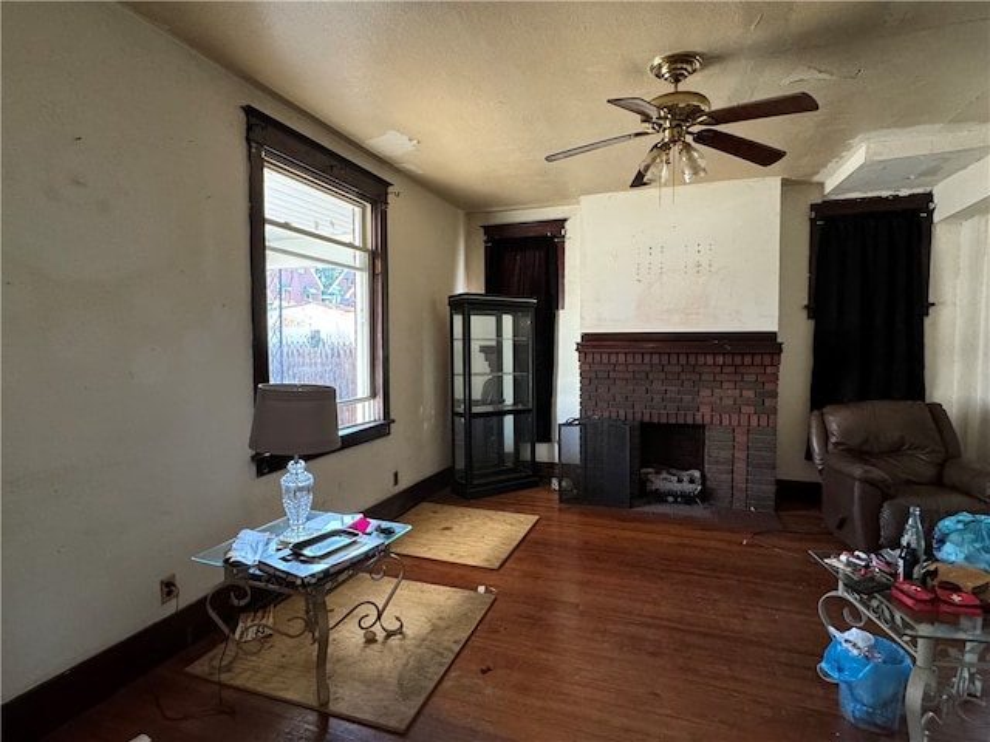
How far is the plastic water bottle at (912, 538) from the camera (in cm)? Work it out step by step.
Edge pixels: (912, 506), (912, 579)
Real size ≈ 27.8 cm
Size in the image = 579 - 506 = 73 px
Focal length ≈ 500 px
Distance = focal length · real size / size in the image = 500 · 27.8 / 73 = 190.4 cm
